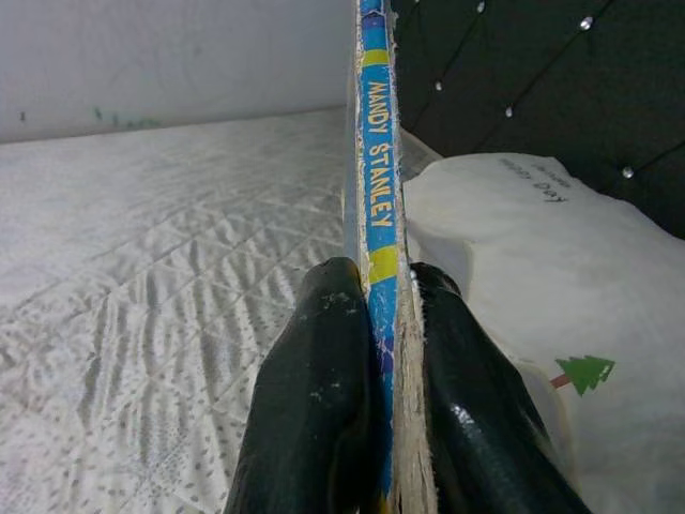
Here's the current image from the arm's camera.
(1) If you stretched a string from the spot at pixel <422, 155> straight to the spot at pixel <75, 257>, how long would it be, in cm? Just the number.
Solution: 80.4
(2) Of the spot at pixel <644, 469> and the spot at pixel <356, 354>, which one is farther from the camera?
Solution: spot at pixel <644, 469>
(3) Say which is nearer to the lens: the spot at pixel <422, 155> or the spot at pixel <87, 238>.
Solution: spot at pixel <87, 238>
